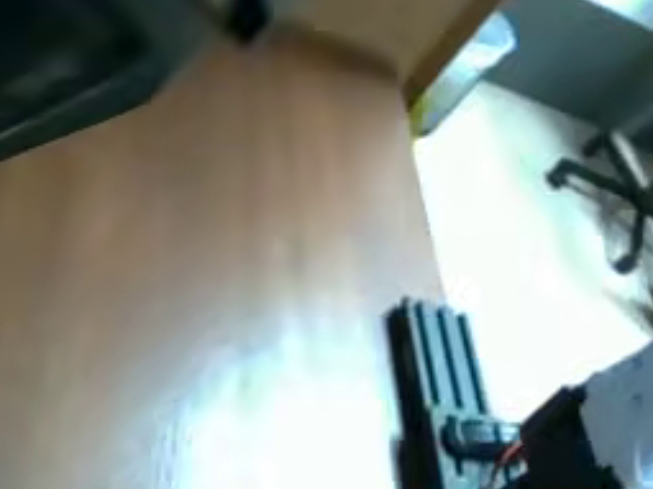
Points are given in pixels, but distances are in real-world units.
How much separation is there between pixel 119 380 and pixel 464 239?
6.140 ft

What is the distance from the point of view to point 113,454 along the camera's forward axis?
459 mm

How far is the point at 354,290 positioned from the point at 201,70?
0.799 feet

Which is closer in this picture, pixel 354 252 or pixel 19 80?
pixel 19 80

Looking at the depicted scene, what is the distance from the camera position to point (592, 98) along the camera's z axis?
2953 mm

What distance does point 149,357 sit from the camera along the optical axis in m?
0.512

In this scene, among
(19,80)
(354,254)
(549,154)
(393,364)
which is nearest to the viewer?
(19,80)

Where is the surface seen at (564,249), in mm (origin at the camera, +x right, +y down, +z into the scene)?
(699, 18, 2508)

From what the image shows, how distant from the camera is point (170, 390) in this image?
50.4 cm

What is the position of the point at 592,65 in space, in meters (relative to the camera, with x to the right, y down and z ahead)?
(0.881, -0.592, 2.855)

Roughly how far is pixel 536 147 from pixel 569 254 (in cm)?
47.9

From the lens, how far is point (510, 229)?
7.959ft

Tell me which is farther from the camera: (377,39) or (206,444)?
(377,39)

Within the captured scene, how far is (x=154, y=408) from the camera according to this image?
0.491 meters

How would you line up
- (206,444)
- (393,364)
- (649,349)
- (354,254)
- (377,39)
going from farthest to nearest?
1. (377,39)
2. (354,254)
3. (393,364)
4. (206,444)
5. (649,349)

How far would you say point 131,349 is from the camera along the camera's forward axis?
510mm

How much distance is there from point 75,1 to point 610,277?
8.425 feet

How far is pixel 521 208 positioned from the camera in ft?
8.294

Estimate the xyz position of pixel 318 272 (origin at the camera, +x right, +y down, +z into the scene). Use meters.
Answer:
(-0.007, 0.022, 0.639)

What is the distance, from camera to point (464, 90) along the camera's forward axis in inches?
101.44

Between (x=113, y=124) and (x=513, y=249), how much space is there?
6.148ft

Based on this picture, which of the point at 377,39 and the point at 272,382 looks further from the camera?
the point at 377,39

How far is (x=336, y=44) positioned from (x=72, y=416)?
20.99 inches
